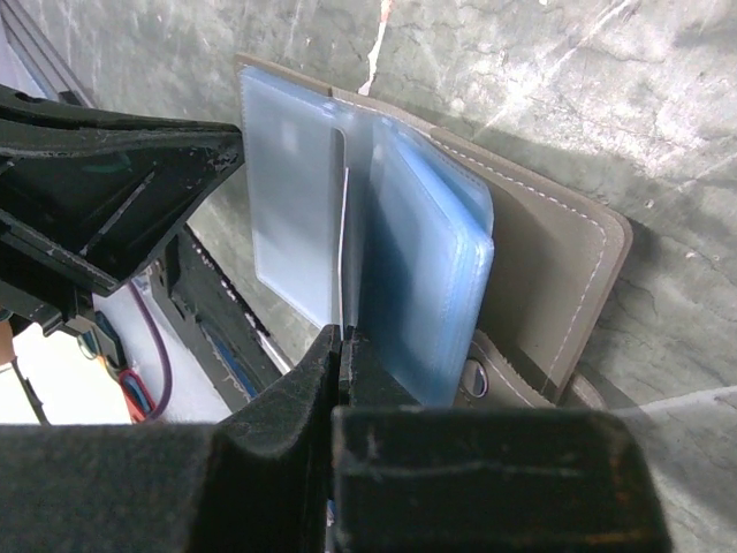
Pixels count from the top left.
Depth comparison of point (578, 233) and point (450, 146): the farther is point (450, 146).
Relative to the camera, point (143, 45) sits at a depth of 27.2 centimetres.
Given point (69, 42) and point (405, 142), the farther one from the lens is point (69, 42).
